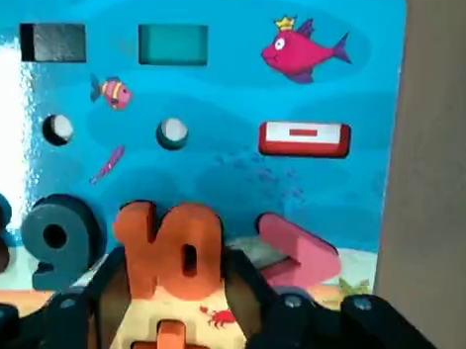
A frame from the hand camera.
how far left right up down to get on the flat wooden board at pixel (323, 188) Shift it 5.3 cm to the right and 3.3 cm up.
